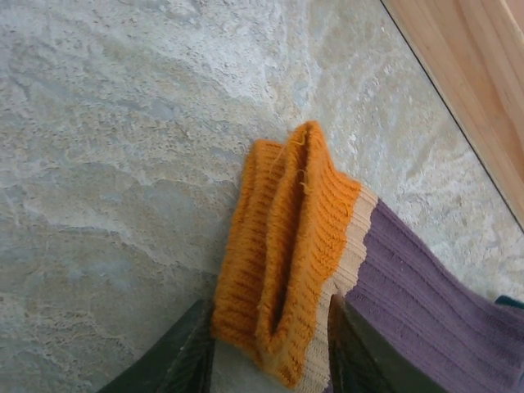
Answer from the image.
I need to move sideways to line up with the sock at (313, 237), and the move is 1.3 cm to the right.
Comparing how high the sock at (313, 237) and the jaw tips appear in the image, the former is higher.
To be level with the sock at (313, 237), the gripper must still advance 1.4 cm.
